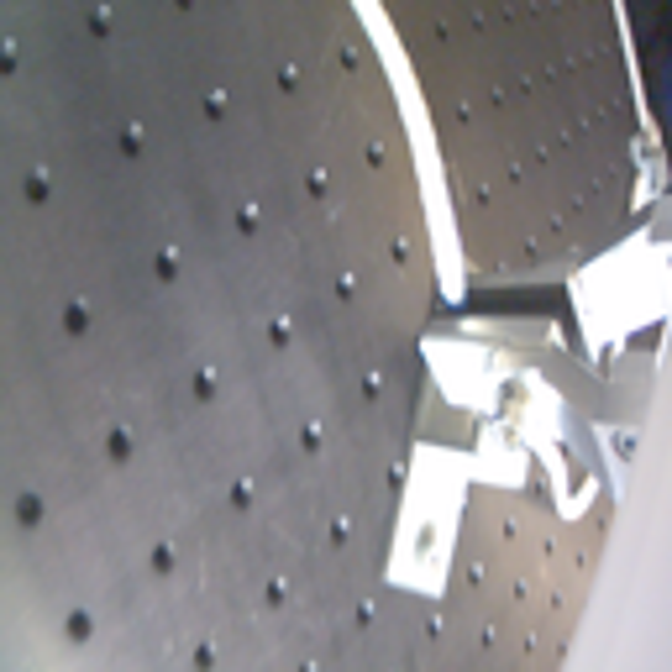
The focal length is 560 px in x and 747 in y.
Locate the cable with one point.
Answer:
(422, 144)

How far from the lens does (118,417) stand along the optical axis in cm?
12.4

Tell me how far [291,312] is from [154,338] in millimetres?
40

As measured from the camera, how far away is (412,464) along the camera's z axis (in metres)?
0.177

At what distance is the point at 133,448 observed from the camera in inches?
4.97

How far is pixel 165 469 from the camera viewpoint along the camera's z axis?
5.15 inches

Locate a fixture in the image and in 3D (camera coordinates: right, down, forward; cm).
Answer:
[443, 496], at (3.8, 4.0, 18.5)

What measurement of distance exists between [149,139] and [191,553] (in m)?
0.078

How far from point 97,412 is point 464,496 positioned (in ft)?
0.429

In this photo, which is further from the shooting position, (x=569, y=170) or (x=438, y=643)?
(x=569, y=170)

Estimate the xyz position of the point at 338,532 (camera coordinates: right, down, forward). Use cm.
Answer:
(0.2, 4.3, 16.4)

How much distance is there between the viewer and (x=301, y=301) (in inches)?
6.14

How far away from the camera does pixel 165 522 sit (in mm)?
131

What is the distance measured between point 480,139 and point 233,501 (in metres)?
0.138

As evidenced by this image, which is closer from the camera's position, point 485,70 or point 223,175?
point 223,175

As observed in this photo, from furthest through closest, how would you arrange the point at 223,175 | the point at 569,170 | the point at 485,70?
the point at 569,170 → the point at 485,70 → the point at 223,175

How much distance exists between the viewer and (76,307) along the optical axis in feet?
0.390

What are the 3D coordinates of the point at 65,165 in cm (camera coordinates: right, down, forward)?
(-6.1, -3.0, 11.7)

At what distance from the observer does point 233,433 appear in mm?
142
